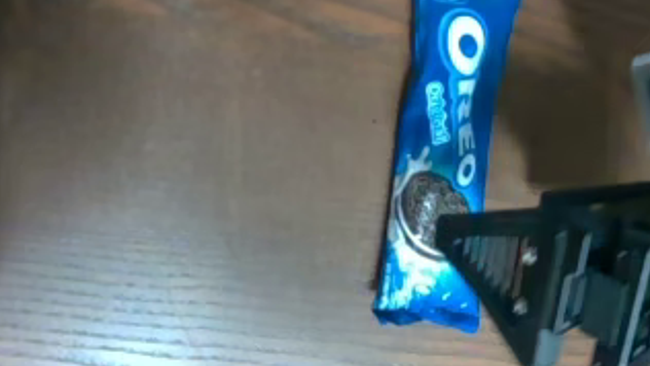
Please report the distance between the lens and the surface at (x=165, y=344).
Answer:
14.0 in.
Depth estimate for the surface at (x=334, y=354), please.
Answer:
Depth: 14.5 in.
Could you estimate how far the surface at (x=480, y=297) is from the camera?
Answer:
About 10.6 in from the camera.
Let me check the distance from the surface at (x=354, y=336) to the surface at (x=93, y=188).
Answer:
5.9 in
